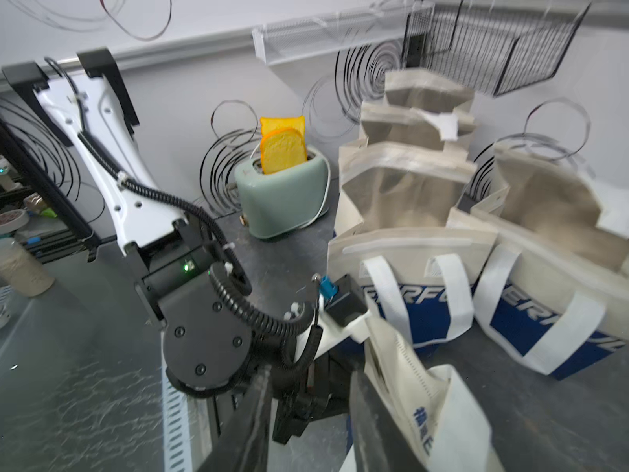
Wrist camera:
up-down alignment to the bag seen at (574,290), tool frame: down 9.4 cm
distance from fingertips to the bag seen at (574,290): 35.1 cm
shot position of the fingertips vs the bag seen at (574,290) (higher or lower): lower
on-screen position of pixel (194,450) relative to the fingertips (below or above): below
